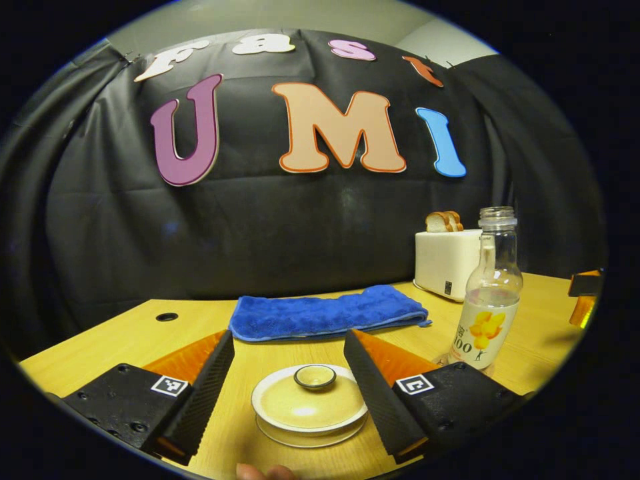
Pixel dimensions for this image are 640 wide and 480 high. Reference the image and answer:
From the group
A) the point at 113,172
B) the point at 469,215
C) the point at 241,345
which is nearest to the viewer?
the point at 241,345

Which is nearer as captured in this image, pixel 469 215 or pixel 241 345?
pixel 241 345

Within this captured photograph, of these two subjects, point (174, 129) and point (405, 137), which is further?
point (405, 137)

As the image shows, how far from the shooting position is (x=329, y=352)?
25.4cm

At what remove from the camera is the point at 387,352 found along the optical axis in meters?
0.11

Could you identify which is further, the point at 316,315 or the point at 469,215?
the point at 469,215

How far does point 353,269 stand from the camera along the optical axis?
0.54 meters

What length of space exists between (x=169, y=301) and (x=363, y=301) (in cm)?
49.6

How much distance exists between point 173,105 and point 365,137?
21.06 inches

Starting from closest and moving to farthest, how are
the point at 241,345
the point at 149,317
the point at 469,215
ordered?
the point at 241,345, the point at 149,317, the point at 469,215

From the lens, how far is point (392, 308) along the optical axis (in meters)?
0.32

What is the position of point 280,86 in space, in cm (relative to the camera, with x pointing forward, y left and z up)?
(43.3, 8.5, 48.0)

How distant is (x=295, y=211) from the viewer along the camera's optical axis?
19.36 inches

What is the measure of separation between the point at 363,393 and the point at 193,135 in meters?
0.60

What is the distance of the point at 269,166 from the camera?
467 mm

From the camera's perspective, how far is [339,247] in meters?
0.52

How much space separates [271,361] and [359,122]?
62.7 centimetres

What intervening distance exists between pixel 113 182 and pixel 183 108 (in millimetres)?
312

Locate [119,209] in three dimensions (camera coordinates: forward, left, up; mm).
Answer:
(387, 543, 103)

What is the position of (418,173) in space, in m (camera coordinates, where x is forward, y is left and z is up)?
(0.538, -0.287, 0.212)

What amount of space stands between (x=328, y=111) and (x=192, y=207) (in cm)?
45.1

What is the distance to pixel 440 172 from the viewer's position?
550mm

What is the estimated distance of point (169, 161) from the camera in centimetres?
41.1
